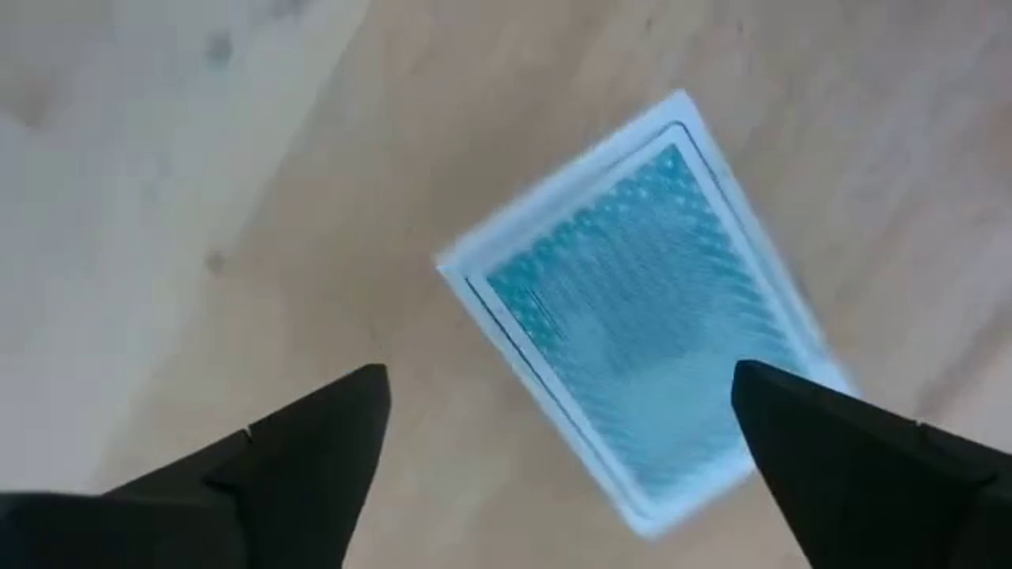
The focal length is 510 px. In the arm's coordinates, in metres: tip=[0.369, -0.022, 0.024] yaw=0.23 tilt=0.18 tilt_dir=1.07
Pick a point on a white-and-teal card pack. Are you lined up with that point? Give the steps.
White-and-teal card pack: at (642, 308)
Where the gripper would land: (542, 350)
Gap right in the image ≈ 0.025 m
Gap up in the image ≈ 0.011 m
Image right, in the arm's axes = (cos(yaw), sin(yaw)) = (cos(0.23), sin(0.23)) = (0.974, 0.228)
Image up, in the arm's axes = (-sin(yaw), cos(yaw)) = (-0.228, 0.974)
Move = gap right × image right + gap up × image up = 0.025 × (0.974, 0.228) + 0.011 × (-0.228, 0.974) = (0.022, 0.016) m
Goal = tip + move = (0.369, -0.022) + (0.022, 0.016) = (0.391, -0.006) m
Length of the move = √(0.022² + 0.016²) = 0.027 m
Lined up (within 0.02 m)? 0.027 ≥ 0.02, so no
